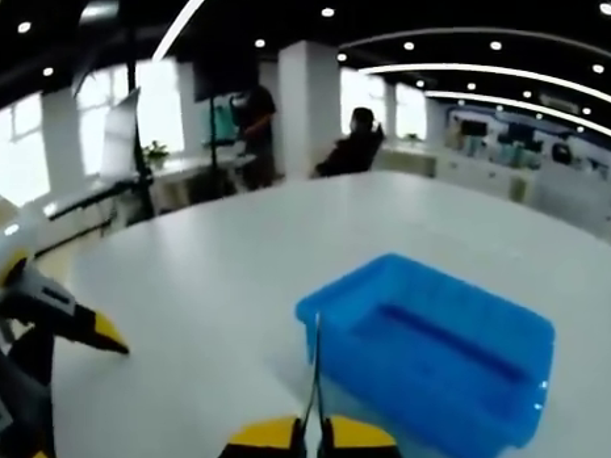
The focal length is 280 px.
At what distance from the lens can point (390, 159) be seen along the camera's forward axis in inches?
141.61

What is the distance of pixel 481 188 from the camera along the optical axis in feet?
7.285

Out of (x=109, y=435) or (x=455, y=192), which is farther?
(x=455, y=192)

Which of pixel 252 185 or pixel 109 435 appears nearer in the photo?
pixel 109 435

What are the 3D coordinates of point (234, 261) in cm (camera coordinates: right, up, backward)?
(-9.8, -4.4, -37.4)

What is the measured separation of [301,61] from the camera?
11.809ft

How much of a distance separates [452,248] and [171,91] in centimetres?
455.0

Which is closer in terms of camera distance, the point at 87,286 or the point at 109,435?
the point at 109,435

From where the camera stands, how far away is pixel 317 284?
0.309 meters

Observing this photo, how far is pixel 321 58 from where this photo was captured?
12.080ft

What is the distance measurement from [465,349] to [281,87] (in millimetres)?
4584

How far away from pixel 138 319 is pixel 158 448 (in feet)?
0.540

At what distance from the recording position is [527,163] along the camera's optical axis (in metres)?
3.820

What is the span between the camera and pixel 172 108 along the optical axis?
12.199 ft

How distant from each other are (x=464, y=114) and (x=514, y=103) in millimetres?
1182

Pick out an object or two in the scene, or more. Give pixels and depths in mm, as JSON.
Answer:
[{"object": "container", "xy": [438, 354], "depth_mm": 191}]

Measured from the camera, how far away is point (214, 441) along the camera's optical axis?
130 millimetres

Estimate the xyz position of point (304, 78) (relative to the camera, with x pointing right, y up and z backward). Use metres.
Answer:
(-0.028, 2.245, -3.669)
